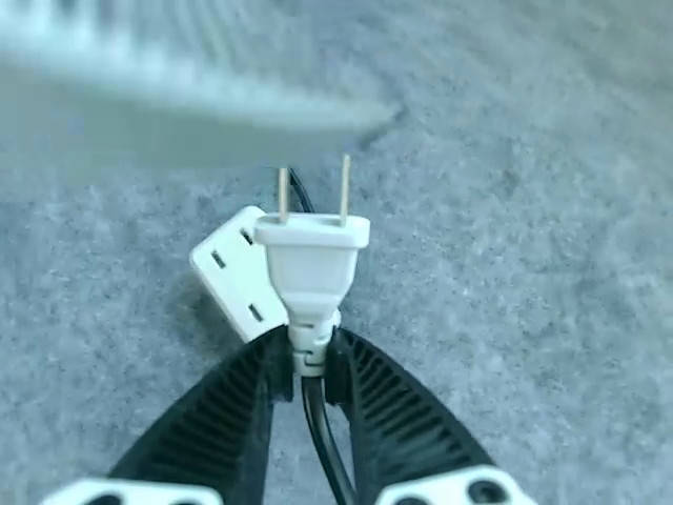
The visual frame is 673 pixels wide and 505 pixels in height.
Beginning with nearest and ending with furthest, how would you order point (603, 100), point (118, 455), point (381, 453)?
point (381, 453) → point (118, 455) → point (603, 100)

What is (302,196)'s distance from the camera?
0.18m

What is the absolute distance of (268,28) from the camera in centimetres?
19.7

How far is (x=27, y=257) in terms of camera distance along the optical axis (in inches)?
6.73

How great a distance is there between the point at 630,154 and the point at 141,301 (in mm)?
198

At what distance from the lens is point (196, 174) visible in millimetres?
181

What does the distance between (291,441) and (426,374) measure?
5.1 cm

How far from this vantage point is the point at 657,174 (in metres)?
0.19

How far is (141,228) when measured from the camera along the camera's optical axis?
0.575ft

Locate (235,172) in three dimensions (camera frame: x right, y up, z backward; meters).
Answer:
(-0.043, 0.031, -0.182)

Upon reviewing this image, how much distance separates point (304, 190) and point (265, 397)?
0.10 m

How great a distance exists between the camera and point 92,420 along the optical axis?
15.8 cm

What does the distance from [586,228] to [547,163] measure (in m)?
0.03

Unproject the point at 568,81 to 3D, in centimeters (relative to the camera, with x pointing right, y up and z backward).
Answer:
(9.3, 7.2, -20.0)

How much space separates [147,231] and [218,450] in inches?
4.40

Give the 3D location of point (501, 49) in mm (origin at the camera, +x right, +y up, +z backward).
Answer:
(65, 86, -202)

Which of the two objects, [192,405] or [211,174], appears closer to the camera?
[192,405]

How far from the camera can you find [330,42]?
19.8 centimetres

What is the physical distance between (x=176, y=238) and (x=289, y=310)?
8.0 centimetres

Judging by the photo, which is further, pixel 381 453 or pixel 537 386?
pixel 537 386

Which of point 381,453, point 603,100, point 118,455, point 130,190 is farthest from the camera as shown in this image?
point 603,100

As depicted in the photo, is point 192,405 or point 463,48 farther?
point 463,48

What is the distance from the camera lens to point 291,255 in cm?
10.6
